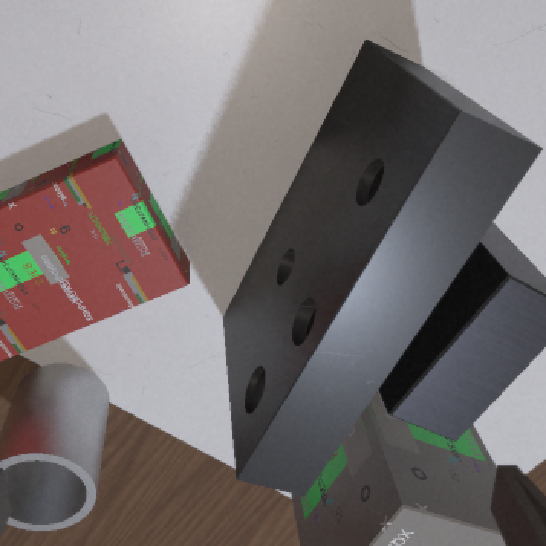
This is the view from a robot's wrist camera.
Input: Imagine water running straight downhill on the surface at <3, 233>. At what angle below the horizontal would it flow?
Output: 0 deg
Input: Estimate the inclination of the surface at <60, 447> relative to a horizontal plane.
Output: 90 deg
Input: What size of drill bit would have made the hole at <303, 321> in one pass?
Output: 1.6 cm
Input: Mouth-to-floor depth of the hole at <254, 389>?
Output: 0.3 cm
